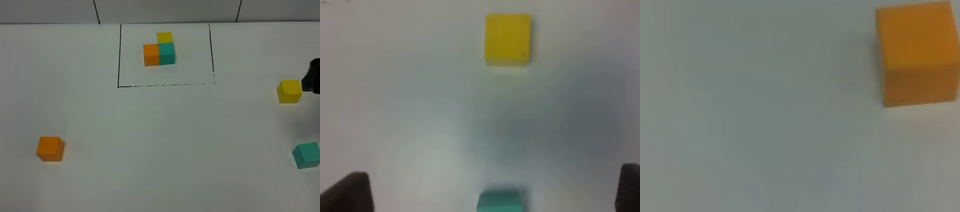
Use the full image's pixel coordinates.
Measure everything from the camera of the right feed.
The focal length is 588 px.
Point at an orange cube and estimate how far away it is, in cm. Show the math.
Pixel: (918, 52)
Edge pixels: (915, 3), (925, 104)
Span in pixels = √((925 − 915)² + (104 − 3)²) = 101 px
Actual span ≈ 6.2 cm
Distance = focal length × actual span / span in pixels = 588 × 6.2 / 101 = 36.1 cm
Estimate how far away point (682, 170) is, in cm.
35.6
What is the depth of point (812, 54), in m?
0.39
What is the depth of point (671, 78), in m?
0.39
